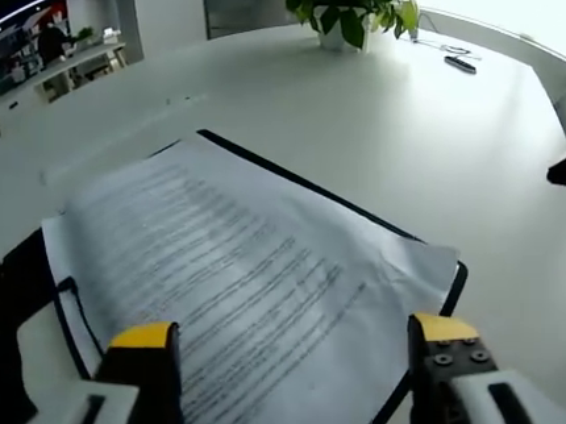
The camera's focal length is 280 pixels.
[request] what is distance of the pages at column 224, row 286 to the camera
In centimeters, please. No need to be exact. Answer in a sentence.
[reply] The distance from the camera to the pages at column 224, row 286 is 16 cm.
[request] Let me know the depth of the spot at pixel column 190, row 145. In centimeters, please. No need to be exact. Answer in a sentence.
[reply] The spot at pixel column 190, row 145 has a depth from the camera of 29 cm.
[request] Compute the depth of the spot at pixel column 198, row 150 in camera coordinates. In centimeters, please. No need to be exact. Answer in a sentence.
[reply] The spot at pixel column 198, row 150 is at a depth of 28 cm.
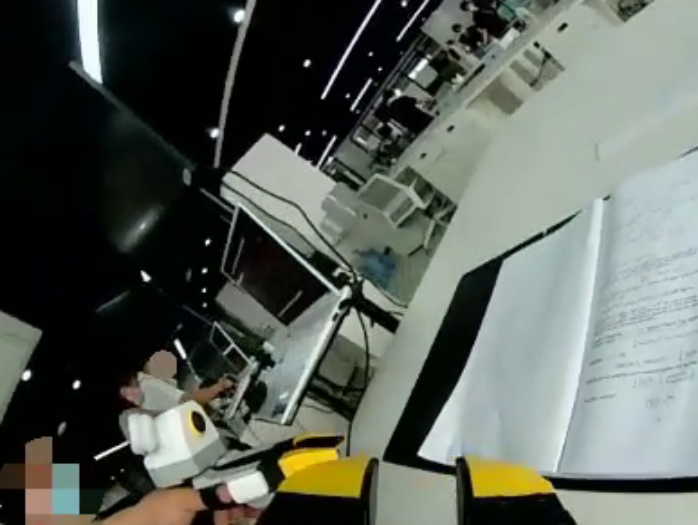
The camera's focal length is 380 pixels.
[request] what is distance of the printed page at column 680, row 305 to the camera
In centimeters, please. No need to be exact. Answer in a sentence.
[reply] The distance from the camera to the printed page at column 680, row 305 is 19 cm.
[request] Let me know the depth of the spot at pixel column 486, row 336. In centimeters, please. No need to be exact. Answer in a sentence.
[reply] The spot at pixel column 486, row 336 has a depth from the camera of 42 cm.
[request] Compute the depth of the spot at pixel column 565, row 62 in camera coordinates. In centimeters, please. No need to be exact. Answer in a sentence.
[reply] The spot at pixel column 565, row 62 is at a depth of 182 cm.
